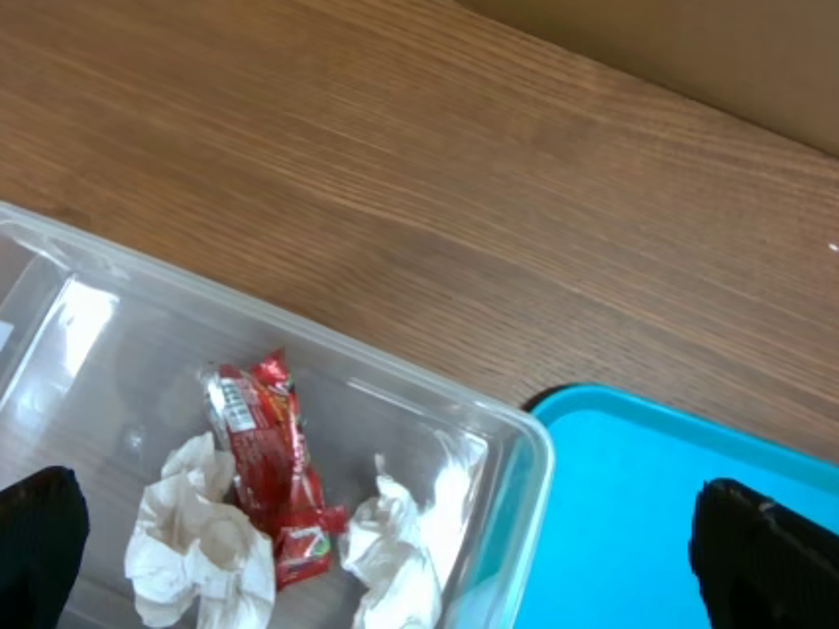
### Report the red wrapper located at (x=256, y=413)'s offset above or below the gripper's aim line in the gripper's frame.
0.155 meters down

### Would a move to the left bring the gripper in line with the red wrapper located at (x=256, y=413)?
yep

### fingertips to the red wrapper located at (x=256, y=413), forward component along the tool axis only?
~0.219 meters

